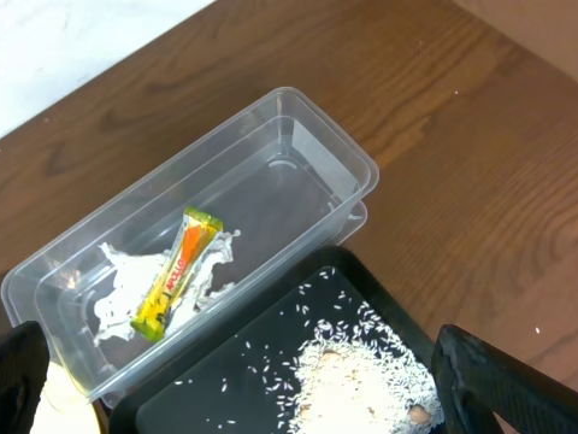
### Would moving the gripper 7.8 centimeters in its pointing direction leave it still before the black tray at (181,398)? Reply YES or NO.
YES

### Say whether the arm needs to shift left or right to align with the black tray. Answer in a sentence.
It's left for the black tray.

